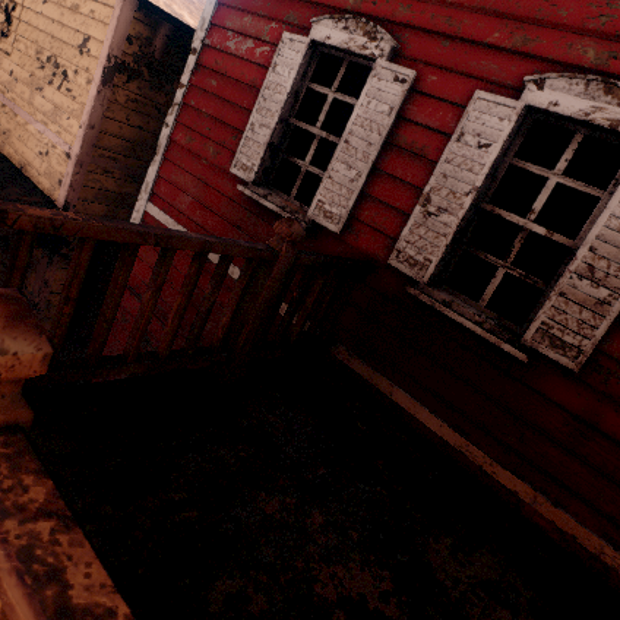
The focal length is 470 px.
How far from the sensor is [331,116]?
22.7ft

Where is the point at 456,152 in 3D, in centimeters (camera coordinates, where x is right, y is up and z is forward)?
(106, 114, 334)

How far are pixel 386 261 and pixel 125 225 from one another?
2244mm

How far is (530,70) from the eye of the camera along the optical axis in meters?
3.09

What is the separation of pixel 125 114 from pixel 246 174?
299cm

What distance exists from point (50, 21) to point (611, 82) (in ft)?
24.3

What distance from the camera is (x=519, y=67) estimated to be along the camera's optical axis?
3.13 m

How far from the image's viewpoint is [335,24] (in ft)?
12.8

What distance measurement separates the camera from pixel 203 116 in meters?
4.93

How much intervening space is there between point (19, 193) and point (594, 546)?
292 inches

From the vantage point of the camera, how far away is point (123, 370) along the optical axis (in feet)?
7.66

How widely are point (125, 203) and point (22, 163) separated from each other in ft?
5.76

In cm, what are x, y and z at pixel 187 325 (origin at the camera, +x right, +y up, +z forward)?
(-134, -15, 510)

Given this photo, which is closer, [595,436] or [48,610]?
[48,610]

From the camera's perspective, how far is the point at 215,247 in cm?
234

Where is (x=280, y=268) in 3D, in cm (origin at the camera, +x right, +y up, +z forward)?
(-18, 26, 278)

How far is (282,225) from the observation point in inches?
107

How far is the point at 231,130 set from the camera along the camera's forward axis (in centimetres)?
469

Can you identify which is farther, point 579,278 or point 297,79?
point 297,79

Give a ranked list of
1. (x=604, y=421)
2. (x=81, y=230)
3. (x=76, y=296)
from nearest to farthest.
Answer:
(x=81, y=230) < (x=76, y=296) < (x=604, y=421)

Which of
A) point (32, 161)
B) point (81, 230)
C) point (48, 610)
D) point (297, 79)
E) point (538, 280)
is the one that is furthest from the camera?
point (32, 161)

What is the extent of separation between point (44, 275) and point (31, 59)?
339cm

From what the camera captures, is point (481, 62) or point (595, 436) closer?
point (595, 436)
